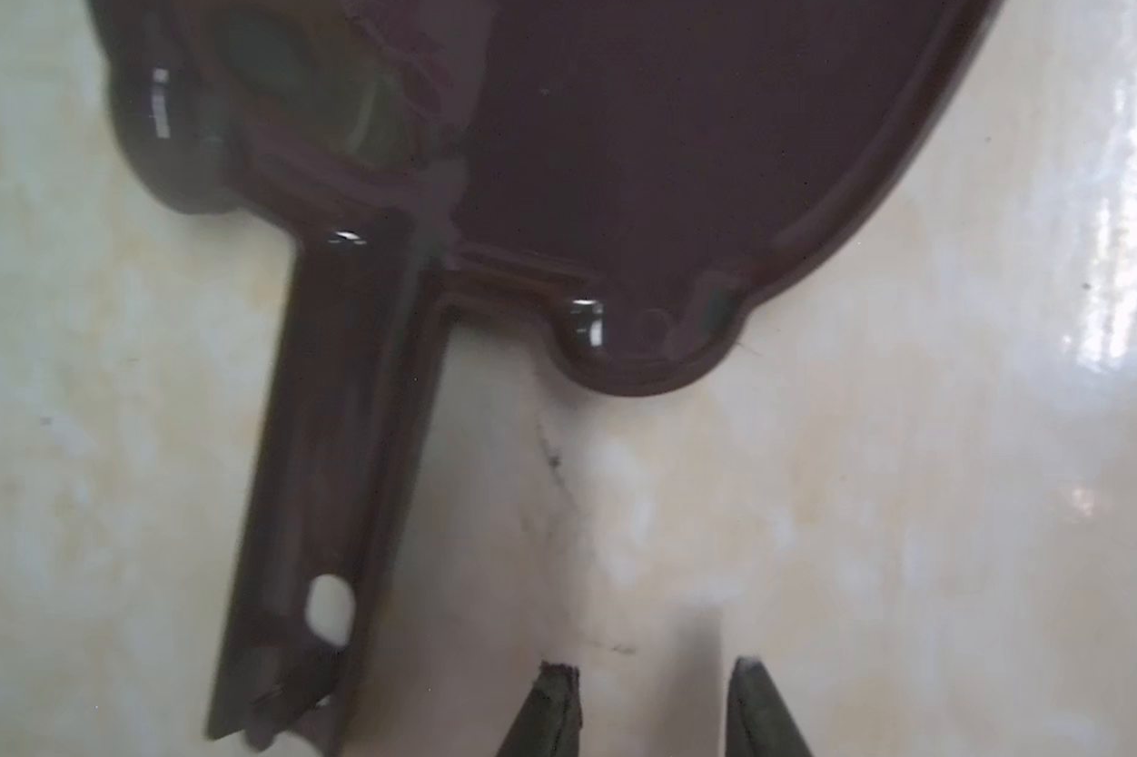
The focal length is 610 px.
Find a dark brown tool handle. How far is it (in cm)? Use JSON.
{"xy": [360, 343], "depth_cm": 11.5}
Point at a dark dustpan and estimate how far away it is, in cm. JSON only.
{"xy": [572, 74], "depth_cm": 10.4}
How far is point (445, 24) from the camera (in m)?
0.108
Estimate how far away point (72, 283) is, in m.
0.144
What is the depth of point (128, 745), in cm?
15.3
